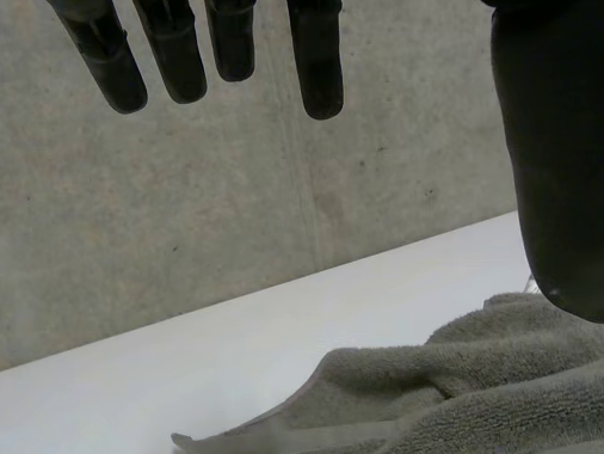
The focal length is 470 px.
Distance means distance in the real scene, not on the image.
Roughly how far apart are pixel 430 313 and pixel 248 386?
0.223 meters

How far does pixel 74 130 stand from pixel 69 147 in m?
0.023

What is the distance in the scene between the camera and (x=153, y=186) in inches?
26.07

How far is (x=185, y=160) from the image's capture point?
666mm

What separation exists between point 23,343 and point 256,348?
0.346 metres

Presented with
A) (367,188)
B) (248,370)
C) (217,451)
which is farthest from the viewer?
(367,188)

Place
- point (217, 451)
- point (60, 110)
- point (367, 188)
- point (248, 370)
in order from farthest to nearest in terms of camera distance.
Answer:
1. point (367, 188)
2. point (60, 110)
3. point (248, 370)
4. point (217, 451)

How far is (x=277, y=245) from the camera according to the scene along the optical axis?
731 millimetres

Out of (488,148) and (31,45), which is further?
(488,148)

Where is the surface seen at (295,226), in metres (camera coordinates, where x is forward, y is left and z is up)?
(0.732, 0.010, 0.001)

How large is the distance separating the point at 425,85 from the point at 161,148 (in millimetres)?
418

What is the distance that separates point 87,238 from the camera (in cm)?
65.4

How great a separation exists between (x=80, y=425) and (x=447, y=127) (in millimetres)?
657

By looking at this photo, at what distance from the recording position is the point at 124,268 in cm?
67.6

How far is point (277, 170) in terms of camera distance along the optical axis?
2.313 ft

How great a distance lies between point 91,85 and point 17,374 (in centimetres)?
39.4

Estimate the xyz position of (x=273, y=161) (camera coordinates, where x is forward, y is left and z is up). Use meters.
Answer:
(0.701, 0.042, 0.097)

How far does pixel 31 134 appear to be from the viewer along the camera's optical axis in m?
0.608

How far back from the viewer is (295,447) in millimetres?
376

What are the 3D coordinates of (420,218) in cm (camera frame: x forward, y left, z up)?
(79.0, -20.2, 1.5)

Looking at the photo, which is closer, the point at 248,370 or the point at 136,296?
the point at 248,370

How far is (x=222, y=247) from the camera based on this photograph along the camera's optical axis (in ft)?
2.324
